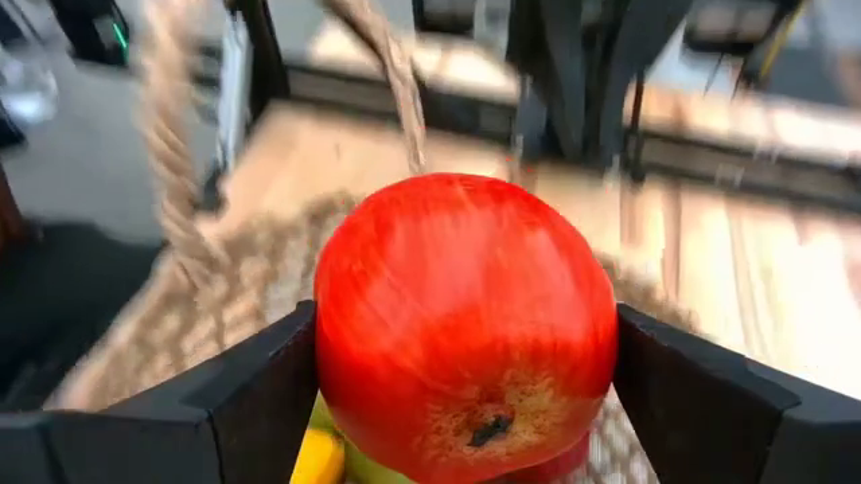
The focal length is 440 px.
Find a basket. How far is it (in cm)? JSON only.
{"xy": [390, 67], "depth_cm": 19.0}
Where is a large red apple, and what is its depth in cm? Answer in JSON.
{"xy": [463, 323], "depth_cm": 7.9}
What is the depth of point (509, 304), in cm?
8.2
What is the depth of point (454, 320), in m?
0.079
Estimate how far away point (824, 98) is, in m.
1.906
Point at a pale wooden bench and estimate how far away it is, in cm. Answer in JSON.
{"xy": [754, 281], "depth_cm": 42.8}
